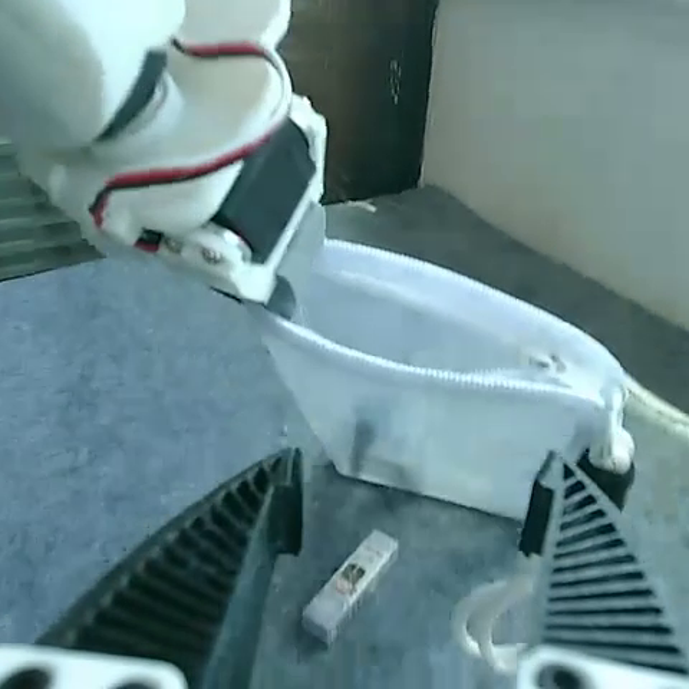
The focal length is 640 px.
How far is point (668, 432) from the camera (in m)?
0.410
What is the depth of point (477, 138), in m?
0.668
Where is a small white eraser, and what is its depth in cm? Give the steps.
Location: (350, 583)
Endpoints: (312, 633), (386, 534)
Size in the image = sqrt((386 - 312)^2 + (633 - 534)^2) = 124 px
Physical size ≈ 6.0 cm
Distance = focal length * physical size / size in the image = 640 * 6.0 / 124 = 31.0 cm
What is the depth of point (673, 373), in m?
0.461
